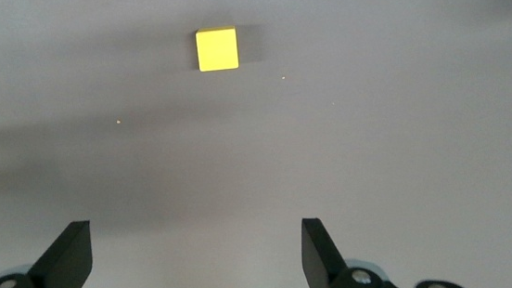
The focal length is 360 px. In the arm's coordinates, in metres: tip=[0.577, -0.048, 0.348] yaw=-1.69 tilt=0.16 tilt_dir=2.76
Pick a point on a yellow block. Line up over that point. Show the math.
Yellow block: pixel (216, 48)
Spot straight below the gripper: (219, 71)
Gap right in the picture ≈ -0.002 m
Gap up in the picture ≈ 0.038 m
Picture right, in the arm's axes = (cos(yaw), sin(yaw)) = (cos(-1.69), sin(-1.69)) = (-0.119, -0.993)
Picture up, in the arm's axes = (-sin(yaw), cos(yaw)) = (0.993, -0.119)
Move = gap right × picture right + gap up × picture up = -0.002 × (-0.119, -0.993) + 0.038 × (0.993, -0.119) = (0.038, -0.003) m
Goal = tip + move = (0.577, -0.048) + (0.038, -0.003) = (0.615, -0.051) m
Distance to move = √(0.038² + (-0.003)²) = 0.038 m
Lined up before moving (within 0.02 m)? 0.038 ≥ 0.02, so no
